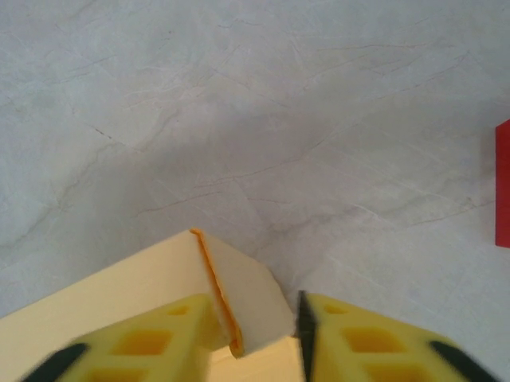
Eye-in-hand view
Q: How much space is there between your fingertips and the small red block near (504, 129)? Tell me briefly.
A: 15.8 cm in a straight line.
